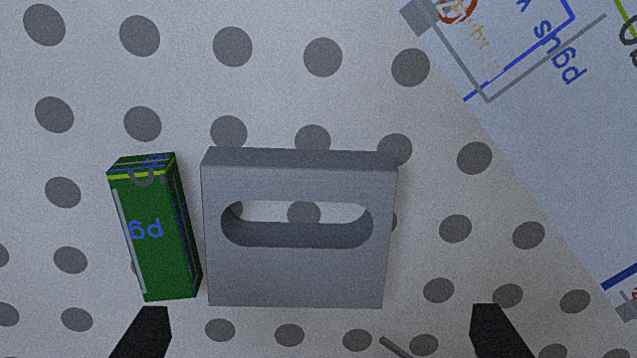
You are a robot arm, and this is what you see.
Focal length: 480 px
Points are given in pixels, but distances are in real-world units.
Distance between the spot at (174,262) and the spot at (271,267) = 3.6 centimetres
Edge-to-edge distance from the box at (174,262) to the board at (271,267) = 0.5 centimetres
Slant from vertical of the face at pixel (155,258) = 90 deg
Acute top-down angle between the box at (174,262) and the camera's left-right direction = 85 deg
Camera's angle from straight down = 24 deg
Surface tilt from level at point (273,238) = 90 deg
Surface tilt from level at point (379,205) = 0 deg
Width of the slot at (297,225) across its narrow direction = 1.9 centimetres
